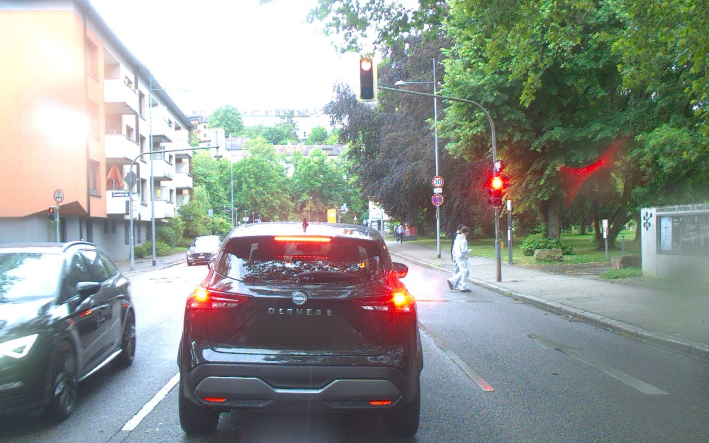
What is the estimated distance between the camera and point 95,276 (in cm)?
795

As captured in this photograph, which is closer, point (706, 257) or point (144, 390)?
point (144, 390)

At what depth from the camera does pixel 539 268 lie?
2776 cm

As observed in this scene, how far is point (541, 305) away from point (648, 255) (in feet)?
18.8

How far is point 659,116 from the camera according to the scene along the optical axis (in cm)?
3076

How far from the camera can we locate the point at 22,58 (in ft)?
108

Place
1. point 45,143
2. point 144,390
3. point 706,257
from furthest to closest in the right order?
point 45,143, point 706,257, point 144,390

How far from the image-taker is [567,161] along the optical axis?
33468 mm

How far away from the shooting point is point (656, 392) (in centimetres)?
754

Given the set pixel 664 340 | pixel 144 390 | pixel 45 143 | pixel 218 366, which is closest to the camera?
pixel 218 366

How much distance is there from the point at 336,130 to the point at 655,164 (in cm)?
3854

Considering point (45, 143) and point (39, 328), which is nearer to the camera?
point (39, 328)

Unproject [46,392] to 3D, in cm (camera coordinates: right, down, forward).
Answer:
(-254, 134, 609)

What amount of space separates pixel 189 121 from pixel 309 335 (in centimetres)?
6857

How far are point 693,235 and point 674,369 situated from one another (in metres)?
10.6

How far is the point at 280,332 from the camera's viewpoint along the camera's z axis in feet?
16.7

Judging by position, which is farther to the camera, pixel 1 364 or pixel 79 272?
pixel 79 272

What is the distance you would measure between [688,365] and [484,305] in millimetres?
7289

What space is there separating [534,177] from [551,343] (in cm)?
2410

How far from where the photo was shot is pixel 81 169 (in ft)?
111

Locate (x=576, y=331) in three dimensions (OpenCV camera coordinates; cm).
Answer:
(363, 171, 1233)

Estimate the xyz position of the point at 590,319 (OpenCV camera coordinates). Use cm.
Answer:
(440, 176, 1409)

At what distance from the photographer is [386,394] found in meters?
5.11
